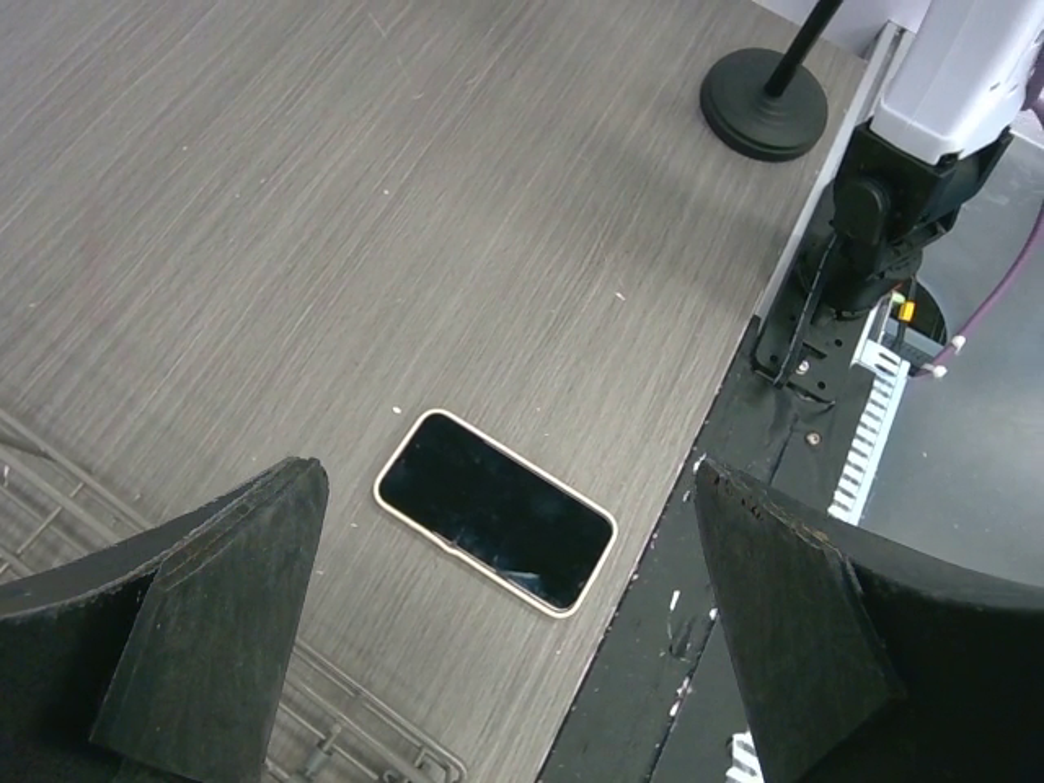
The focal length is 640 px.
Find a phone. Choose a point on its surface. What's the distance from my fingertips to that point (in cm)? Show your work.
Where the fingertips would meet: pixel (509, 473), depth ≈ 14.9 cm
Phone: pixel (506, 517), depth ≈ 40.9 cm
Ahead = object depth - fingertip depth = 40.9 - 14.9 = 26.0 cm
Right of the fingertips ≈ -0.8 cm
Down from the fingertips ≈ 6.0 cm
Distance = √(ahead² + right² + down²) = √(26.0² + (-0.8)² + 6.0²) = 26.7 cm
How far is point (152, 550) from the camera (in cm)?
8.9
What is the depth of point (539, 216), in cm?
49.5
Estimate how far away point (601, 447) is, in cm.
44.2
